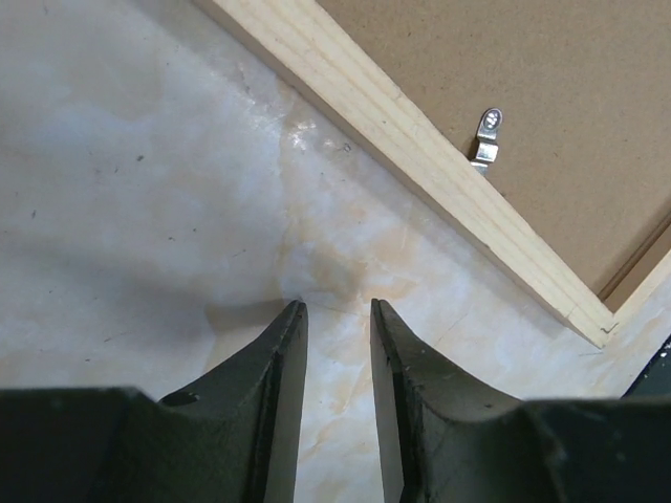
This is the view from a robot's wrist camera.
* **the spot at pixel (509, 108) z-depth:** 14.0cm
* **the spot at pixel (26, 87) z-depth:** 10.0cm
* **the spot at pixel (359, 405) z-depth:** 18.5cm
* **the spot at pixel (349, 379) z-depth:** 17.6cm
* **the spot at pixel (1, 107) z-depth:** 10.0cm
* **the spot at pixel (299, 372) z-depth:** 11.9cm
* **distance from camera to the spot at pixel (246, 242):** 13.6cm
